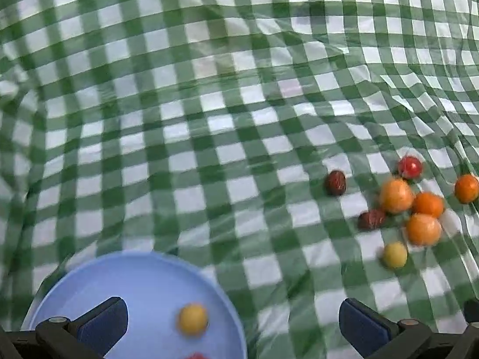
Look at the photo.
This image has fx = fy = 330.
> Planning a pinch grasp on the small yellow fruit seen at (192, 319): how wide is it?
roughly 2.6 cm
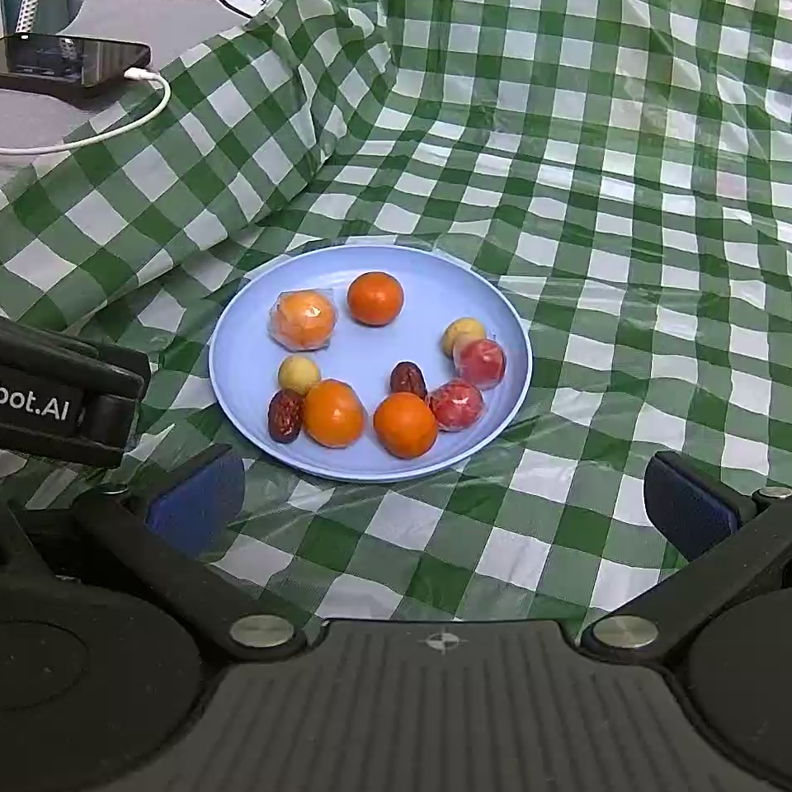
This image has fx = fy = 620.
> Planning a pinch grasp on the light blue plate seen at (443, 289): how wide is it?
roughly 19.9 cm
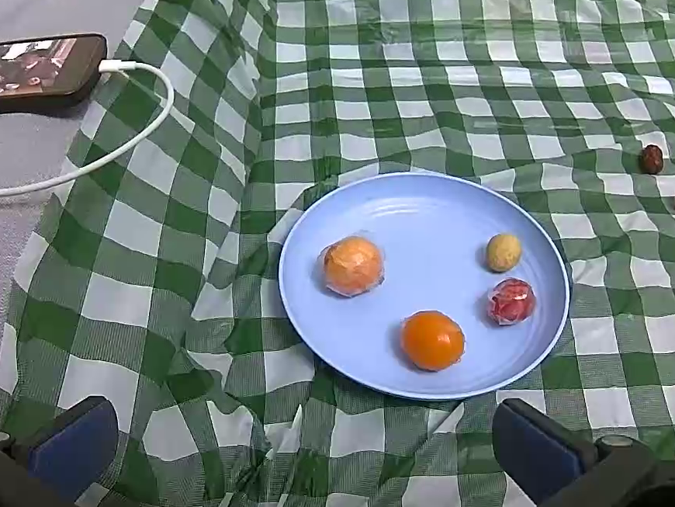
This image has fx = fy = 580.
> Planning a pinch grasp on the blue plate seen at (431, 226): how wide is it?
roughly 20.1 cm
